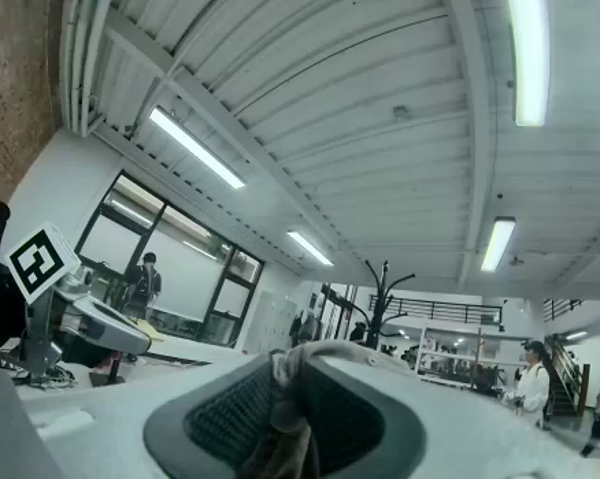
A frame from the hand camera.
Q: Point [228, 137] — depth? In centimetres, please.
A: roughly 186.9 centimetres
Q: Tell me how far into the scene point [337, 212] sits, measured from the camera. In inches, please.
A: roughly 110.8 inches
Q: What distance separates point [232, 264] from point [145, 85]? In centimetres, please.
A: roughly 345.3 centimetres
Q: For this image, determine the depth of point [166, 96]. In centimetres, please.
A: roughly 166.9 centimetres
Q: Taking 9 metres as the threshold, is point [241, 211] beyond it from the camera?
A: no
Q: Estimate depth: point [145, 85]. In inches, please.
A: roughly 61.2 inches
